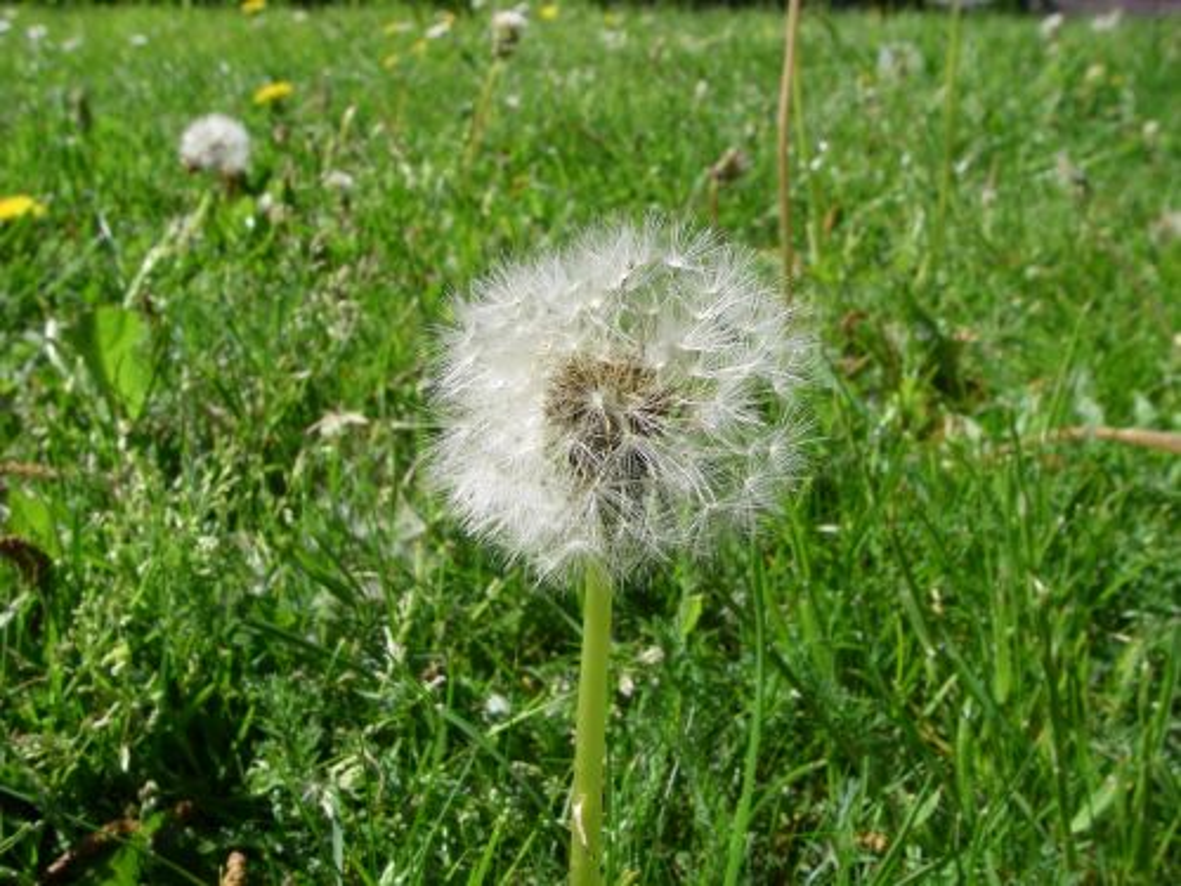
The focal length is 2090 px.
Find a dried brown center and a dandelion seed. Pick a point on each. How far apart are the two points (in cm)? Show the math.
Dried brown center: at (608, 417), depth ≈ 25.4 cm
Dandelion seed: at (620, 398), depth ≈ 25.5 cm
Difference in the image plane ≈ 0.3 cm
Depth difference = 25.5 − 25.4 = 0.1 cm
Distance = √(difference in the image plane² + depth difference²) = √(0.3² + 0.1²) = 0.3 cm
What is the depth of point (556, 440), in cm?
25.5
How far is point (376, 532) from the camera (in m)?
0.350
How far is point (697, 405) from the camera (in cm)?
25.9
